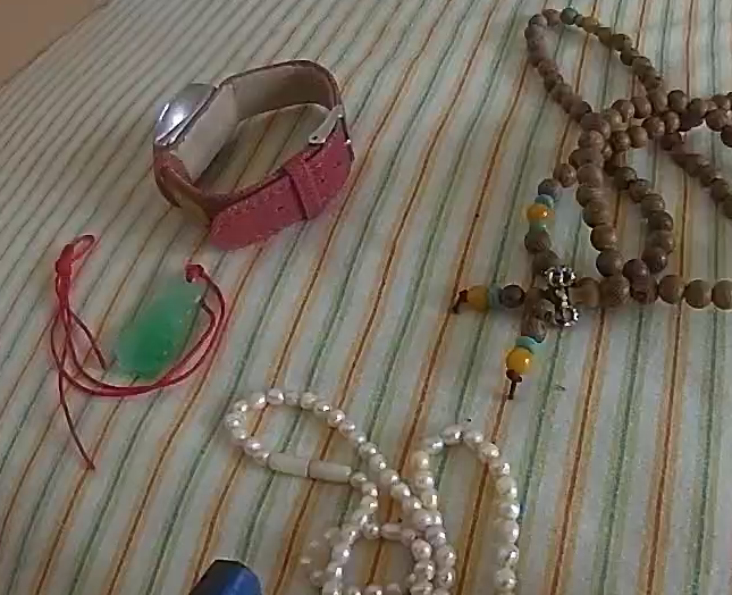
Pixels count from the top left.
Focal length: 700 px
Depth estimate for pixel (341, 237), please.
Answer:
Along the camera's viewing axis, pixel (341, 237) is 18.8 cm out.
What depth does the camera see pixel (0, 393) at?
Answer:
The camera sees pixel (0, 393) at a depth of 17.9 cm.
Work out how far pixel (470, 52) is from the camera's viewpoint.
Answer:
The estimated depth of pixel (470, 52) from the camera is 23.3 cm.
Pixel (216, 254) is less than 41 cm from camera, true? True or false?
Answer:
True.
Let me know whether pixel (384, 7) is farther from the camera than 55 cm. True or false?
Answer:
False.
